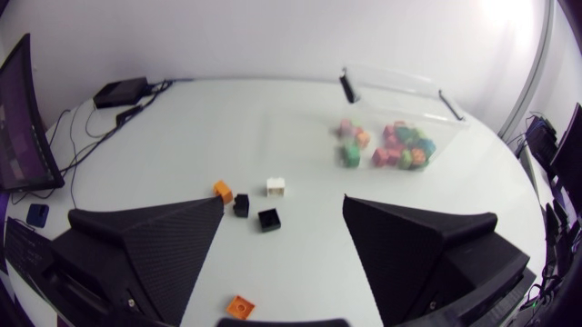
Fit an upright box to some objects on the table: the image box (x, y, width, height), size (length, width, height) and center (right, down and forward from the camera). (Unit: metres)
1. orange plastic block: [226, 295, 29, 25]; [0.034, 0.031, 0.019]; [-0.070, 0.214, 0.242] m
2. black plastic block: [258, 209, 23, 24]; [0.036, 0.032, 0.022]; [-0.035, 0.100, 0.340] m
3. black plastic block: [234, 193, 15, 25]; [0.031, 0.024, 0.032]; [-0.083, 0.078, 0.347] m
4. white plastic block: [266, 178, 19, 18]; [0.029, 0.018, 0.031]; [-0.029, 0.045, 0.381] m

